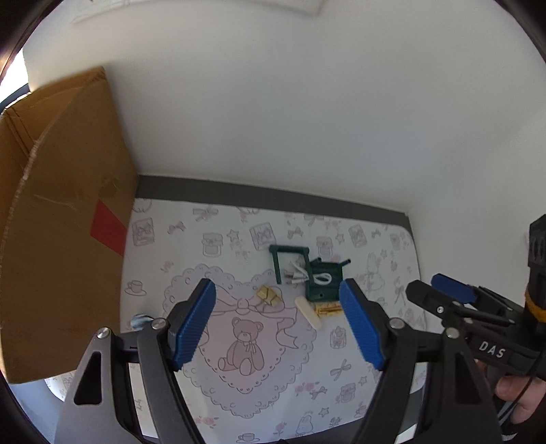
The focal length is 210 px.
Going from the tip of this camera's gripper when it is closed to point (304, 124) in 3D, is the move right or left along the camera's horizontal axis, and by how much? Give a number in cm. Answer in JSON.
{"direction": "right", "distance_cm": 3.4}

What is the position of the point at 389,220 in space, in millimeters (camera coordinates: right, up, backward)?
(250, 12, -421)

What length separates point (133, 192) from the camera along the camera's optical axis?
0.896 ft

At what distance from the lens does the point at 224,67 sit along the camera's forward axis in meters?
0.155

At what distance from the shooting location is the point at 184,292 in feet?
0.846

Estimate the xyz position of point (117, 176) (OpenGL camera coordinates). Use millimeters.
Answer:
(-206, 64, -208)

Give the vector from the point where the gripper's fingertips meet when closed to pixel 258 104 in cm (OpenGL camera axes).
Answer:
(-2.0, 16.7, -7.1)

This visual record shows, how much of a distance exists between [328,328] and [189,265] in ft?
0.751

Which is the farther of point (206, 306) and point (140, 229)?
point (140, 229)

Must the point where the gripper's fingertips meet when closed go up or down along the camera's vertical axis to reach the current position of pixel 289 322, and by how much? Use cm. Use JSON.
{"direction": "down", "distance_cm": 10.6}

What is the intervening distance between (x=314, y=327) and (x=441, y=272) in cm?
31.4

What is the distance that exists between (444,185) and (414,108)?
252 millimetres

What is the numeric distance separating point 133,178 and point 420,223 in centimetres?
59.0

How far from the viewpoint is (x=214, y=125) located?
0.227m

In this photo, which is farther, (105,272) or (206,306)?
(105,272)

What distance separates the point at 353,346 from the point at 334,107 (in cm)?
35.0

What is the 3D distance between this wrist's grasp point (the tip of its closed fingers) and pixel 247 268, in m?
0.174

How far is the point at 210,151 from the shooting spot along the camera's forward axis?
27.2 centimetres

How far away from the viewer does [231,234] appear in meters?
0.310

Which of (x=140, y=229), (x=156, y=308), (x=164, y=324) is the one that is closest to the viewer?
(x=164, y=324)

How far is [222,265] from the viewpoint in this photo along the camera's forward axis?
11.36 inches

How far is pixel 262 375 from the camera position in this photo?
24.1 cm

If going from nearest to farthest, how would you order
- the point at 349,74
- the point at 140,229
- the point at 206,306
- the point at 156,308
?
the point at 206,306 < the point at 349,74 < the point at 156,308 < the point at 140,229

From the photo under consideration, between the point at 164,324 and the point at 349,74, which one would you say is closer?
the point at 164,324

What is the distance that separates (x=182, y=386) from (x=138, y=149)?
1.134 feet

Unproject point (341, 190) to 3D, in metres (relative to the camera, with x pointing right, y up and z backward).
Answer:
(0.119, 0.065, -0.372)

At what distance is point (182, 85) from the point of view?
0.167 metres
